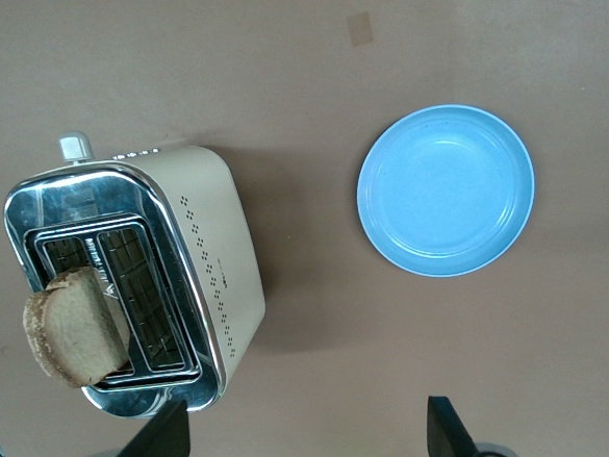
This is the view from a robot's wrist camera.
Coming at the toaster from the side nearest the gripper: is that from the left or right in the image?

Right

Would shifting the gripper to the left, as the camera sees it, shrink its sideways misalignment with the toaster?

Yes

